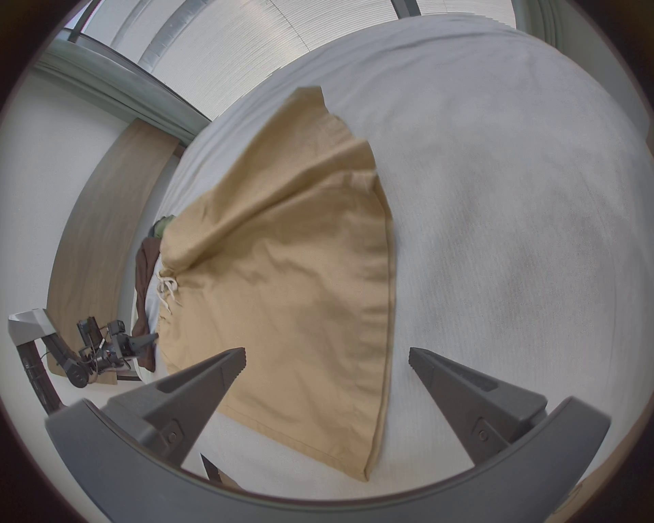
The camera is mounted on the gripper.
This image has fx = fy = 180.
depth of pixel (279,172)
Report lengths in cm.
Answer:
20.0
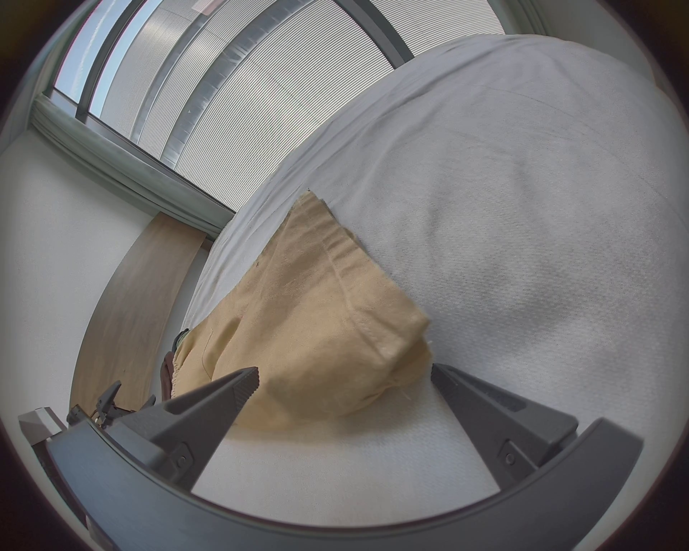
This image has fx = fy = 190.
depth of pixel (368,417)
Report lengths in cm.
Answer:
9.0
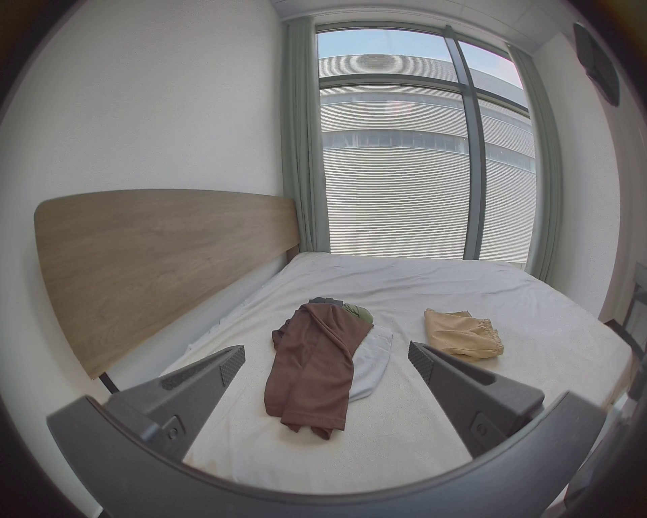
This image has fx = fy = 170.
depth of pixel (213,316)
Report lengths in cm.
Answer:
59.6
